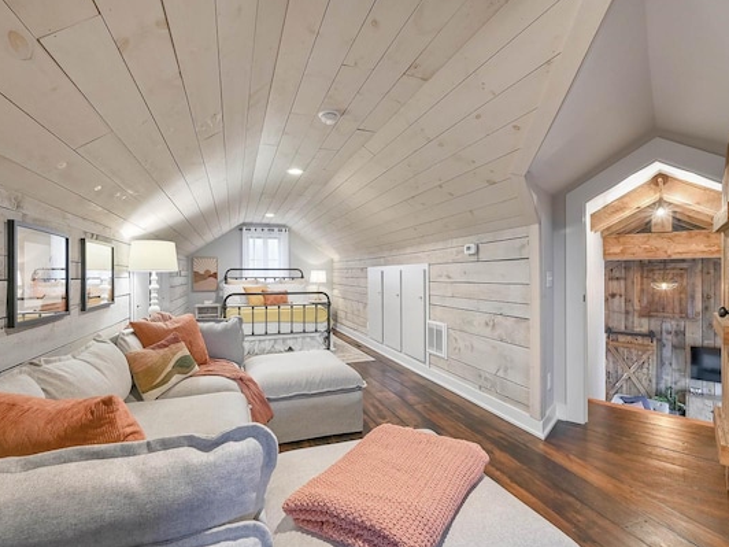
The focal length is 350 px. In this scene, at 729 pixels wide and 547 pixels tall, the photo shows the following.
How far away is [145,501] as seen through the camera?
58cm

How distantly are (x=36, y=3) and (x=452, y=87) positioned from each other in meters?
1.74

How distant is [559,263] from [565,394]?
1.05m

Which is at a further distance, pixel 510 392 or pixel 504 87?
pixel 510 392

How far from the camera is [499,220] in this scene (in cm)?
285

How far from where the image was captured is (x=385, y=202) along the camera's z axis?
3648 millimetres

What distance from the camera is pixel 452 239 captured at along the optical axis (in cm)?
355

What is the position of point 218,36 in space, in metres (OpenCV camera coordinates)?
(-0.54, -0.86, 1.25)

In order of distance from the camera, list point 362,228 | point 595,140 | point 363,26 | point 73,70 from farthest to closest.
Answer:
1. point 362,228
2. point 595,140
3. point 363,26
4. point 73,70

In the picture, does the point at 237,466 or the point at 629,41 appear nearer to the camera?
the point at 237,466

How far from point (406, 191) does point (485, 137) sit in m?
1.12

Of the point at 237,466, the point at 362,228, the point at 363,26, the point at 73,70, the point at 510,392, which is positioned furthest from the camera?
the point at 362,228

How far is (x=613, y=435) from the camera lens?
8.77ft

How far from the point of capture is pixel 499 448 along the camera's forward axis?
7.88 ft

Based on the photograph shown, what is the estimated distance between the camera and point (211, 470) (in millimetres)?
639

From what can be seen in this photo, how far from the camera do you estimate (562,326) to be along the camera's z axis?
115 inches

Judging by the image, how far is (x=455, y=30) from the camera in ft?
5.21

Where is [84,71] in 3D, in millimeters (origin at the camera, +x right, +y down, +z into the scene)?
(-865, -620, 1027)

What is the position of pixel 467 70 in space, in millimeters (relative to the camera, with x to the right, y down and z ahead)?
(516, -1027, 1811)

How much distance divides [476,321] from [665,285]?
4629mm

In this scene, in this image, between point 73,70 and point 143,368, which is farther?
point 143,368

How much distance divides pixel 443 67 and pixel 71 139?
1.74m

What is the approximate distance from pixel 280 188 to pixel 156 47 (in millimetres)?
3169
